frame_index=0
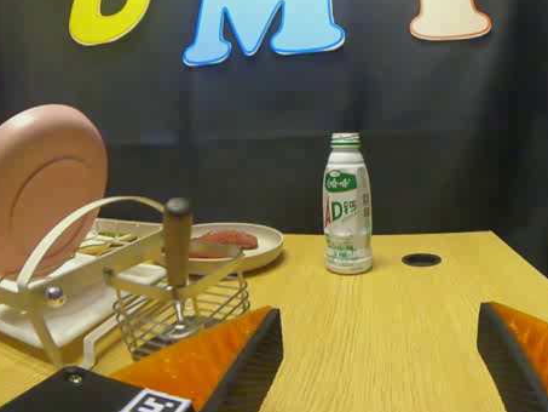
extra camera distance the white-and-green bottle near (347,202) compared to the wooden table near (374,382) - 22.8 cm
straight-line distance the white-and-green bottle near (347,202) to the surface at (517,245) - 43.1 cm
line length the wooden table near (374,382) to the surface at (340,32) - 67.1 cm
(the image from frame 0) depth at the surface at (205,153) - 77.9 cm
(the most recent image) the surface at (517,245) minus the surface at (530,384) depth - 58.3 cm
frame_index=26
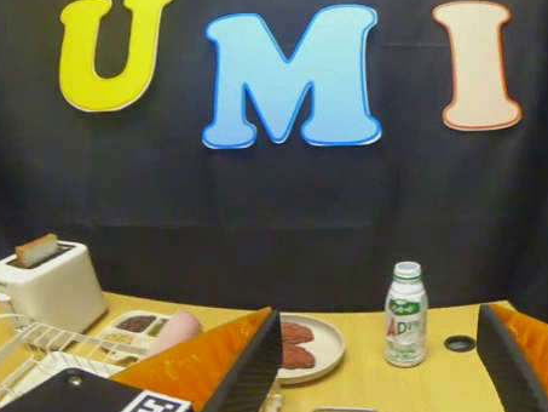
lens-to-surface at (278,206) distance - 76.2 cm
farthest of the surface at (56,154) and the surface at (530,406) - the surface at (56,154)
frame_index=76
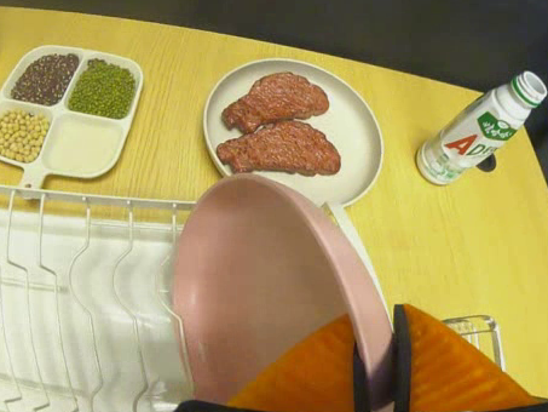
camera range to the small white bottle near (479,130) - 36.3 cm
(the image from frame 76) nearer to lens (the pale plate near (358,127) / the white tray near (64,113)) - the white tray
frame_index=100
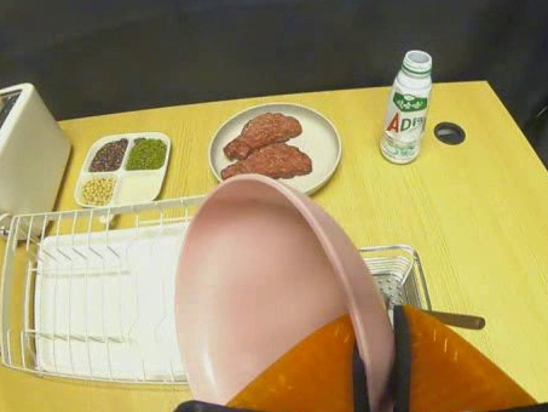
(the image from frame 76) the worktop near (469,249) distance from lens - 43.7 cm
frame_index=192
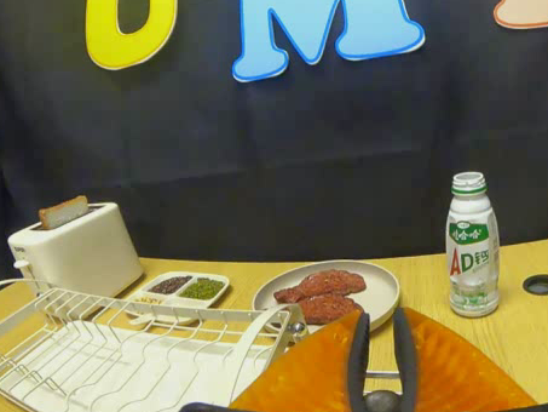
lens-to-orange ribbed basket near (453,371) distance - 9.3 cm
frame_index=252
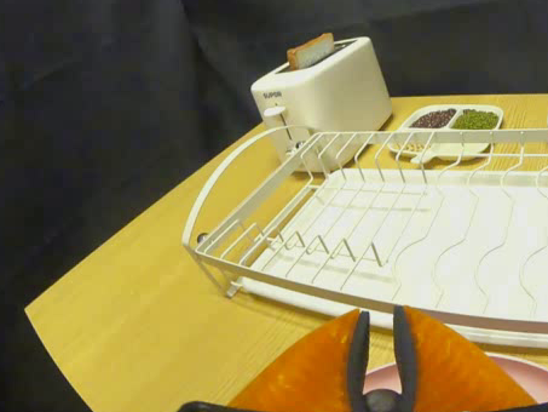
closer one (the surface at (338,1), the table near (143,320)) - the table near (143,320)
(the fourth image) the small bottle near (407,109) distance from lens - 47.7 cm
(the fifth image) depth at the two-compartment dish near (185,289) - 64.0 cm
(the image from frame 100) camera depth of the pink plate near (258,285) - 22.9 cm
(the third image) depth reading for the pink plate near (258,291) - 22.4 cm
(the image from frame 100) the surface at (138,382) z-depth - 39.6 cm
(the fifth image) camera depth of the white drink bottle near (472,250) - 38.8 cm
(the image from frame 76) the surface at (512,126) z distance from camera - 34.1 cm
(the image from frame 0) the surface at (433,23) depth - 62.6 cm
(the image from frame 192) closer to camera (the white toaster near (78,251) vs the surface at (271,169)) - the white toaster near (78,251)
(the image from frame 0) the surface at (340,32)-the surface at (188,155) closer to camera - the surface at (340,32)
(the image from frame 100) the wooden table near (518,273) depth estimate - 43.8 cm
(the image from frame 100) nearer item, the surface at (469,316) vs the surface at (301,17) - the surface at (469,316)
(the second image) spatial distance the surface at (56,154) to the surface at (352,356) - 78.0 cm
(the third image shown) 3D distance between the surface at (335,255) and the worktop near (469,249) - 37.7 cm
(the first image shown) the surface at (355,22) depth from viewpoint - 66.3 cm
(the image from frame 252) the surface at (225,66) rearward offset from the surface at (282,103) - 41.6 cm
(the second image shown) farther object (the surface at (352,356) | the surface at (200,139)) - the surface at (200,139)
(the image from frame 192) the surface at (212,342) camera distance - 46.5 cm
